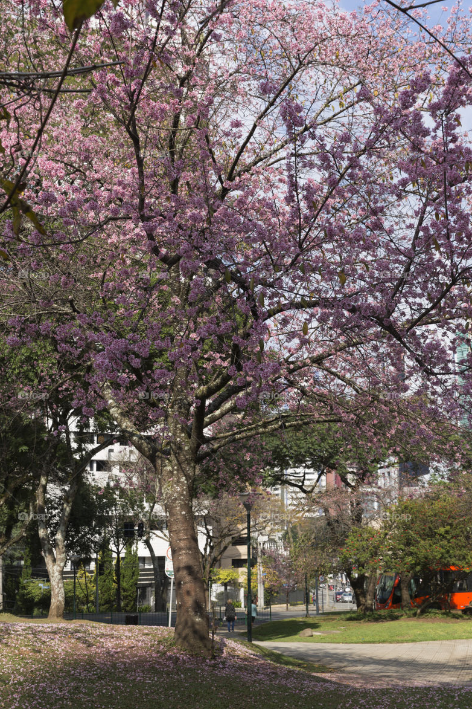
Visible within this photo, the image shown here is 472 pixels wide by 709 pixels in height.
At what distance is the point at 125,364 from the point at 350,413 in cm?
421

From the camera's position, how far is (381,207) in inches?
347

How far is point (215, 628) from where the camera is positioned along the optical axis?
12602mm

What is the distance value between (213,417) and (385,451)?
420 inches

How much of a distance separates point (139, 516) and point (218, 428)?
62.4 feet

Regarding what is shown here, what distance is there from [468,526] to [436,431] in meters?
19.1

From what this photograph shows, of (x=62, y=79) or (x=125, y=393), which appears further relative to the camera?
(x=125, y=393)

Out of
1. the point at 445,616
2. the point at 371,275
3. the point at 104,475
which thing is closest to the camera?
the point at 371,275

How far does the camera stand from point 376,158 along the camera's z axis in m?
9.35

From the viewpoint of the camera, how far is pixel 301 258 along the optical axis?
8455 mm

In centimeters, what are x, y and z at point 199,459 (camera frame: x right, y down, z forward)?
(-67, 194, 1235)

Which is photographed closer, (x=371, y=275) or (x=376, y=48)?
(x=371, y=275)

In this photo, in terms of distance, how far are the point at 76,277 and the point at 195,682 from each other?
631cm

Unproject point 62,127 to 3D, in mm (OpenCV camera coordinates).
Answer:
(-2872, -3745, 11112)

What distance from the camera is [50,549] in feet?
70.0

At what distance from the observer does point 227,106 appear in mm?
10658

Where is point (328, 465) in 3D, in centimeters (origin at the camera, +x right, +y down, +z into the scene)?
(428, 514, 3123)

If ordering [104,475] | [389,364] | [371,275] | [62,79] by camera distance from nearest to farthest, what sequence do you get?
[62,79] < [371,275] < [389,364] < [104,475]

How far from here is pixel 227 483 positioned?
17.4 meters

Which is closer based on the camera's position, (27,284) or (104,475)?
(27,284)

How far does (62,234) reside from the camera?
900cm

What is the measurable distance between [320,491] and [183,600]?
23.0 m

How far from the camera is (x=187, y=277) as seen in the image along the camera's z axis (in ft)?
35.2
